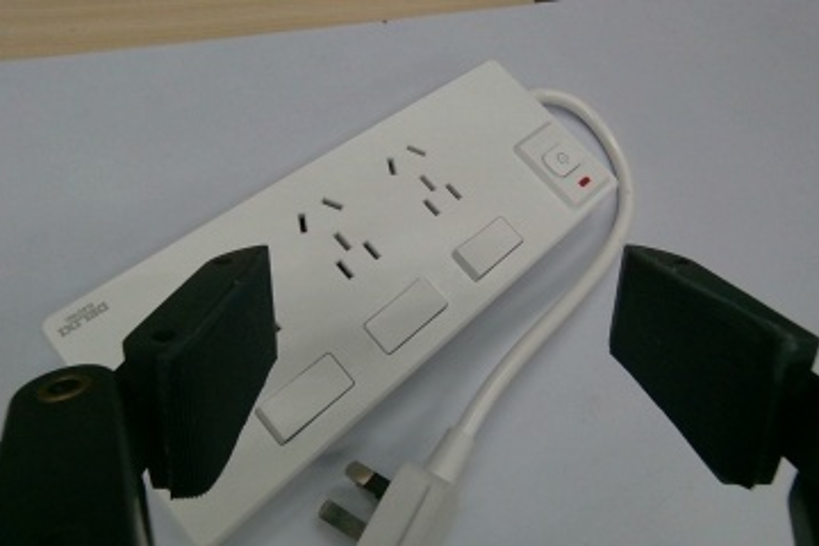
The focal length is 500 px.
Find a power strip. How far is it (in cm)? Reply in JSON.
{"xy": [412, 221], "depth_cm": 18.8}
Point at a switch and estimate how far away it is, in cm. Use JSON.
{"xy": [305, 396], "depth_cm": 15.5}
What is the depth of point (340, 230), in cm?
18.1
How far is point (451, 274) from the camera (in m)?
0.183
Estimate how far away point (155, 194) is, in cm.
19.8
